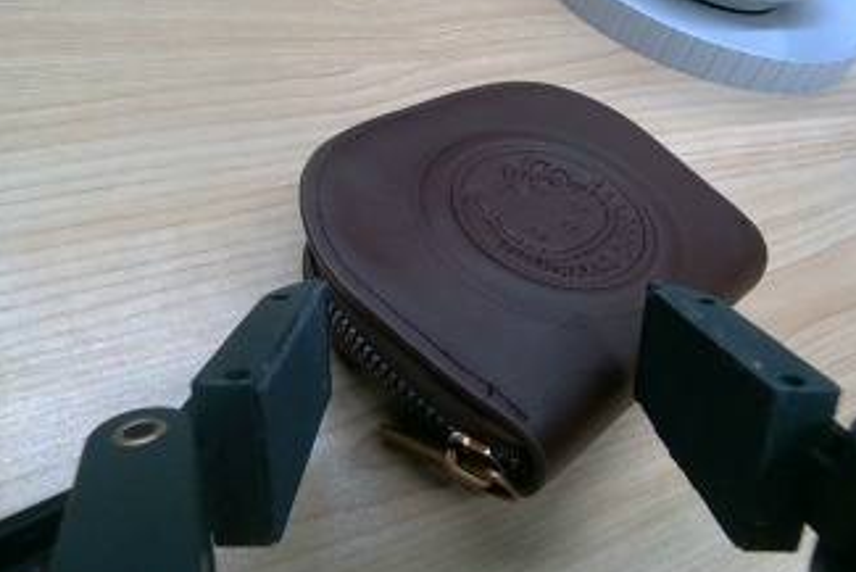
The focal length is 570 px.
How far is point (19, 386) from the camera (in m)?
0.116
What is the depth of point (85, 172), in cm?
15.1
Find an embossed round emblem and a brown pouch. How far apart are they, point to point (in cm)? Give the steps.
Embossed round emblem: pixel (551, 214), depth ≈ 13.2 cm
Brown pouch: pixel (501, 209), depth ≈ 13.0 cm
Difference across the image ≈ 1.2 cm
Depth difference = 13.2 - 13.0 = 0.2 cm
Distance = √(difference across the image² + depth difference²) = √(1.2² + 0.2²) = 1.2 cm
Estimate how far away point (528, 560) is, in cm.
11.8
